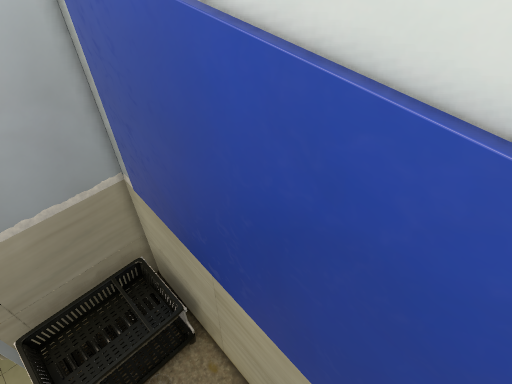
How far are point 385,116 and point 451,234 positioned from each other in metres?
0.101

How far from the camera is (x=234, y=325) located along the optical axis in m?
0.964

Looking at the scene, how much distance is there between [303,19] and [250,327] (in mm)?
751

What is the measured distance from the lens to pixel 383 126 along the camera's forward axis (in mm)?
247

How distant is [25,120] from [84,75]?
6.91 inches

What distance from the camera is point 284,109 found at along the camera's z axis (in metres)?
0.319

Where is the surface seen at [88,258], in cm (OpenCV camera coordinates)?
(-59.4, 23.6, 118.7)

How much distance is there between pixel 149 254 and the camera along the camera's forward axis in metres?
1.417

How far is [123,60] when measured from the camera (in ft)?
1.839

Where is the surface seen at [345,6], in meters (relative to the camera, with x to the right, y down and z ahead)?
(0.064, -0.134, 0.241)

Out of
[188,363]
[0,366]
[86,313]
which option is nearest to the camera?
[86,313]

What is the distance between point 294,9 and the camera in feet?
0.902

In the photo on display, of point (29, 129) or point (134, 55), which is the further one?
point (29, 129)

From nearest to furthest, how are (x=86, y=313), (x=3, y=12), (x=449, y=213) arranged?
(x=449, y=213) → (x=3, y=12) → (x=86, y=313)

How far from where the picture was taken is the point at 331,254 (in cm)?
38.3

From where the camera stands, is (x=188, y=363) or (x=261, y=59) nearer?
(x=261, y=59)

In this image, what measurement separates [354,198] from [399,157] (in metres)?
0.068

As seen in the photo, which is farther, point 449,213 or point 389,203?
point 389,203

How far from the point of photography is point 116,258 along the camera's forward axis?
1.288 metres

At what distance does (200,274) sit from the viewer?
96.4cm

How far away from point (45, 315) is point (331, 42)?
1358 mm

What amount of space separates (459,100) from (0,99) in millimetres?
885

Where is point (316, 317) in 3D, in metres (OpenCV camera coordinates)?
(0.090, 0.186, 0.497)
